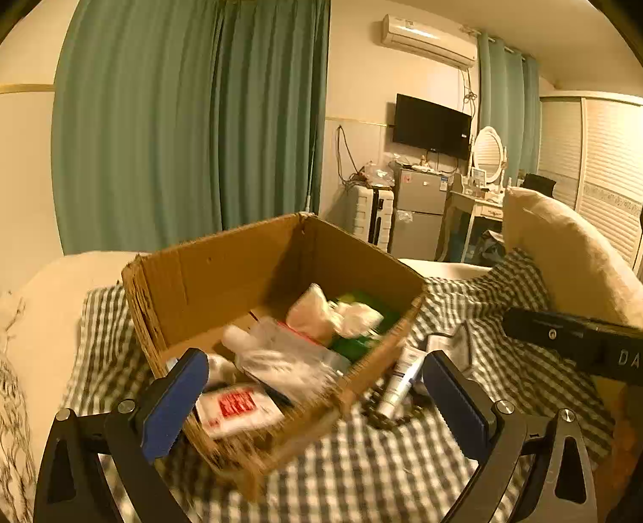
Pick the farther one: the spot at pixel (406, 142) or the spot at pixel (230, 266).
spot at pixel (406, 142)
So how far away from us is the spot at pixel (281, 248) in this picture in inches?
15.3
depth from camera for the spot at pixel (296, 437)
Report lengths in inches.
5.7
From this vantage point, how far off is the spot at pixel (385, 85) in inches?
68.8
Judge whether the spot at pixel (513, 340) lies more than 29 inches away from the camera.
No.
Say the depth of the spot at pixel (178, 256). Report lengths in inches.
10.5
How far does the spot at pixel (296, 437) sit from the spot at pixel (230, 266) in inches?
9.4
